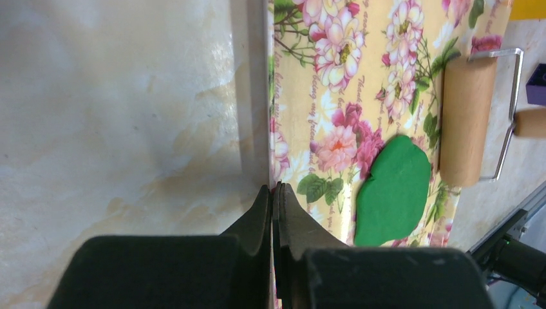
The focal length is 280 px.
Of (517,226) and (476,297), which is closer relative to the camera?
(476,297)

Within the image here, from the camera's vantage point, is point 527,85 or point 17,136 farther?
point 527,85

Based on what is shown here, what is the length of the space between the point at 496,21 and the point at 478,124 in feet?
0.303

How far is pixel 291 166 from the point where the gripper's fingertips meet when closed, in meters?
0.017

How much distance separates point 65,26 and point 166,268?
0.319 ft

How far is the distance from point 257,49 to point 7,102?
0.302ft

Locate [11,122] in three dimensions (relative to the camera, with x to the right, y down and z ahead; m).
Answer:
(-0.086, -0.010, 0.089)

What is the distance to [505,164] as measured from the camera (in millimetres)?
368

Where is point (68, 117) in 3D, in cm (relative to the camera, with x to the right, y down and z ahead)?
(-7.4, -1.3, 9.7)

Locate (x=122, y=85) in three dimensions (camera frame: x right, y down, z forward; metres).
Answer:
(-0.058, -0.026, 0.103)

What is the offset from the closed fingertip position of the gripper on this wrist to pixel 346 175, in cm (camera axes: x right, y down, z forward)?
(4.6, -0.5, 3.6)

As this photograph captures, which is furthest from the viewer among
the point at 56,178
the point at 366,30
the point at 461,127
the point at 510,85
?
the point at 510,85

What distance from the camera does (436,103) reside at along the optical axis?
0.718 feet

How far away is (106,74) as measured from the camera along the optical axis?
99 millimetres

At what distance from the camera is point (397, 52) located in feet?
0.580

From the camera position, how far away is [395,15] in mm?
166

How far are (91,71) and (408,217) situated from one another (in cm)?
24.7

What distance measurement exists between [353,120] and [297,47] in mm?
62

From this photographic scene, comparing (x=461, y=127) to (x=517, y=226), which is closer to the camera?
(x=461, y=127)

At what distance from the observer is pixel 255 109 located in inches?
5.37

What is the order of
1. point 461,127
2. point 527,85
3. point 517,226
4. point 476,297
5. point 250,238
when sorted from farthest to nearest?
point 517,226, point 527,85, point 461,127, point 250,238, point 476,297

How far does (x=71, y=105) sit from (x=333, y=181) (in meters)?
0.142

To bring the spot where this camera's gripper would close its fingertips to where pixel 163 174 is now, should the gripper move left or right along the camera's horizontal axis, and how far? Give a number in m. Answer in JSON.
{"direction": "left", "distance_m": 0.050}

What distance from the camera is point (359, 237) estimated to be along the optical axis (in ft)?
0.697

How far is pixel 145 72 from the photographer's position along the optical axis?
0.347 ft

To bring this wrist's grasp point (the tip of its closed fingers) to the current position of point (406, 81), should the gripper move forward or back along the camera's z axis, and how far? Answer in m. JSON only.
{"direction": "forward", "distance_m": 0.041}

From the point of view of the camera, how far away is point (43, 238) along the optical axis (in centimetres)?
10.4
